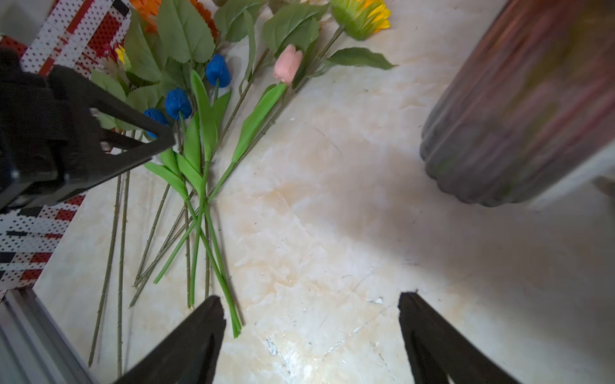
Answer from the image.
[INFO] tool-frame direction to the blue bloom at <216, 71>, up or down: up
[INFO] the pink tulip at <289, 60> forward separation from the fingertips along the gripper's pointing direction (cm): 25.3
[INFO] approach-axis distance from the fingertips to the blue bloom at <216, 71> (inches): 11.5
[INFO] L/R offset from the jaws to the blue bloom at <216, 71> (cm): left 14.1
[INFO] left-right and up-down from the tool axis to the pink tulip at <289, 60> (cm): left 2.9, up 10.2
